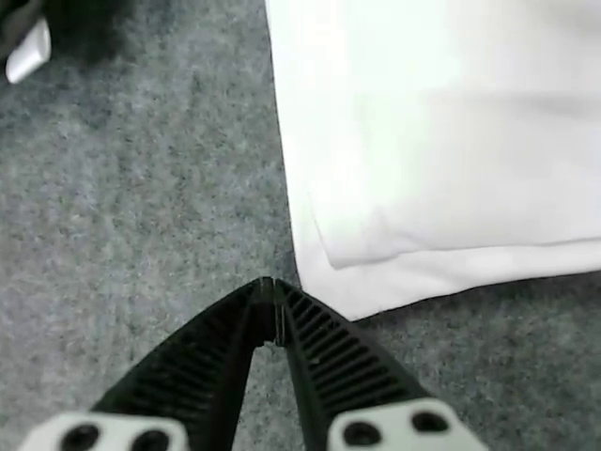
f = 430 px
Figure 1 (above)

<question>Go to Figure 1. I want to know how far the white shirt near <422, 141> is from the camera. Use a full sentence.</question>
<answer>The white shirt near <422, 141> lies at roughly 12.6 cm from the camera.</answer>
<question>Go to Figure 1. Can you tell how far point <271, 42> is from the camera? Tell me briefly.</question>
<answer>In camera coordinates, point <271, 42> has a depth of 12.9 cm.</answer>
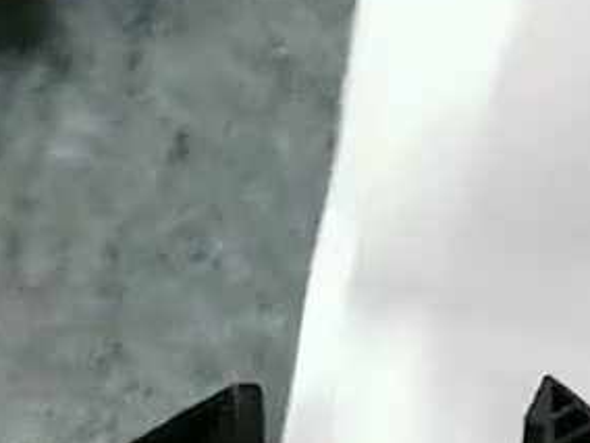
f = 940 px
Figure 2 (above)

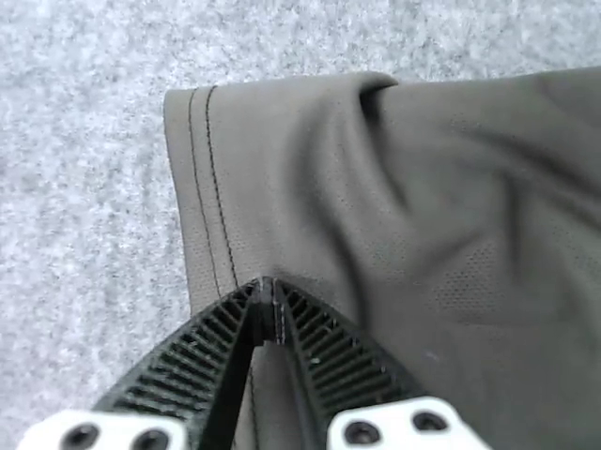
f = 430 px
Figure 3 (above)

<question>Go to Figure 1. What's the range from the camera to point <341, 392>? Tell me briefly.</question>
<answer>Along the camera's viewing axis, point <341, 392> is 8.4 cm out.</answer>
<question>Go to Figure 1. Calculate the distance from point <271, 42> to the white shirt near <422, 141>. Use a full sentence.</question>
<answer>Measured in 3D, the distance from point <271, 42> to the white shirt near <422, 141> is 5.4 cm.</answer>
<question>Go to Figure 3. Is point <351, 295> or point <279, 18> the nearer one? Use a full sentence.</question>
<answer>Point <351, 295> and point <279, 18> differ in depth, and the closer of them is point <351, 295>.</answer>
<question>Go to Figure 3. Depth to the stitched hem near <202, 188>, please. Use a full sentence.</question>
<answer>The scene depth at the stitched hem near <202, 188> is 15.0 cm.</answer>
